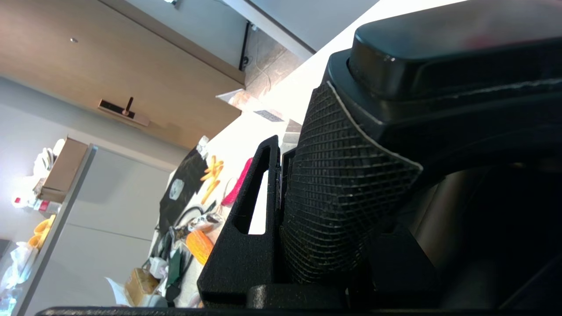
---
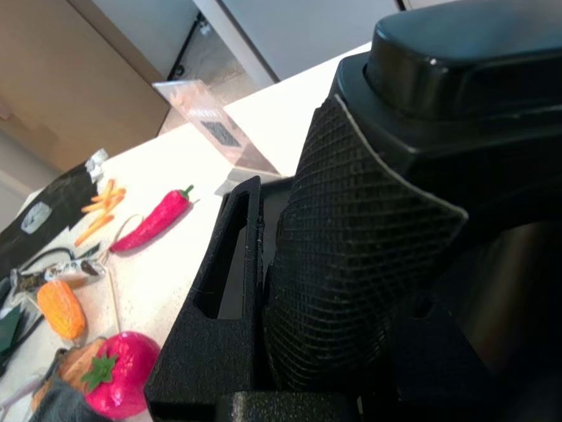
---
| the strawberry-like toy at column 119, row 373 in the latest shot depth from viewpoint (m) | 0.37 |
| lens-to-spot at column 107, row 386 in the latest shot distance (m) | 0.37 |
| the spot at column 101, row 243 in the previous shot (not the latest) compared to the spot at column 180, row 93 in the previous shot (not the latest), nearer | spot at column 101, row 243 in the previous shot (not the latest) |
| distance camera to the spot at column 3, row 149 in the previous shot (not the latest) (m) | 1.72 |
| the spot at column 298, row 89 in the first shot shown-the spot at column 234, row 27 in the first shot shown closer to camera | spot at column 298, row 89 in the first shot shown |
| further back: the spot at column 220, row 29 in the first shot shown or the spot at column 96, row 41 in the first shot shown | spot at column 220, row 29 in the first shot shown |
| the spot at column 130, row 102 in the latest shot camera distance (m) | 2.80 |
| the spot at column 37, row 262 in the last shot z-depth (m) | 0.75 |
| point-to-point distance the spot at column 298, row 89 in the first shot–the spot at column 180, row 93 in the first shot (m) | 2.26 |
